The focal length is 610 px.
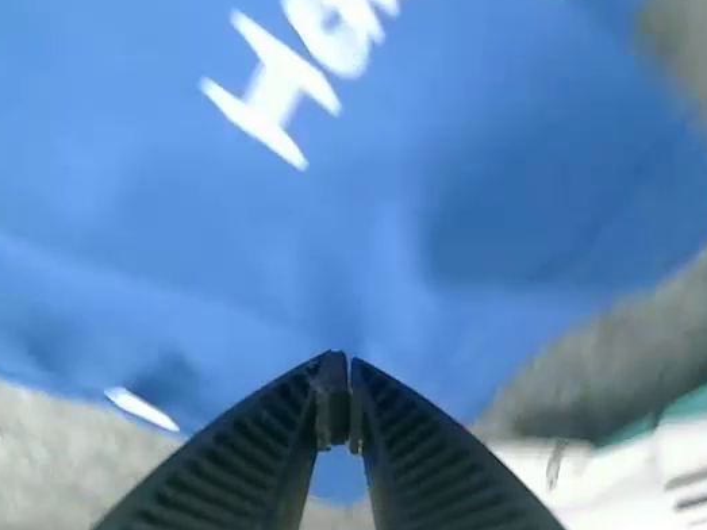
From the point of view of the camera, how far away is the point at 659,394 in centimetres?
17.8

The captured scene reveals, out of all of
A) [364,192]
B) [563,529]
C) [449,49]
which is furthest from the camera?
[364,192]

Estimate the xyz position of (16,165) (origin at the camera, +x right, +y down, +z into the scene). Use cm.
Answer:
(-8.7, -2.6, 16.4)

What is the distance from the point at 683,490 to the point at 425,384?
0.070 meters

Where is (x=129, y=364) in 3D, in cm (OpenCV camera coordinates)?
(-7.0, 3.1, 19.6)

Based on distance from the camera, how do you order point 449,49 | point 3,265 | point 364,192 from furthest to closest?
point 3,265 → point 364,192 → point 449,49

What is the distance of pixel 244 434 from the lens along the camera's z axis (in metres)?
0.105

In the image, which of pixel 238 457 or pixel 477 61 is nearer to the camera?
pixel 238 457

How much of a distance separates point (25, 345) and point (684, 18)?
200 millimetres

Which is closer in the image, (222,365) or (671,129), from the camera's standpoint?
(671,129)

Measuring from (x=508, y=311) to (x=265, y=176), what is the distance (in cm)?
7.3

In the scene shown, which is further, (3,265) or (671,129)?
(3,265)

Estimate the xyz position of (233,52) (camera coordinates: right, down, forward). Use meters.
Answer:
(-0.027, -0.048, 0.140)

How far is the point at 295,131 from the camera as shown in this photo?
5.86 inches

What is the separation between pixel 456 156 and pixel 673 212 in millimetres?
56

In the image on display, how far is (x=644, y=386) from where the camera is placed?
177 millimetres

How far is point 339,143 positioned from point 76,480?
165mm

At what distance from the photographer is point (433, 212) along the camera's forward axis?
155 millimetres

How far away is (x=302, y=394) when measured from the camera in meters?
0.118

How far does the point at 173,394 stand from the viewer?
0.200 meters

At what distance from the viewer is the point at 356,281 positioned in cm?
16.2

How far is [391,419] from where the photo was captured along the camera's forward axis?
0.110 meters
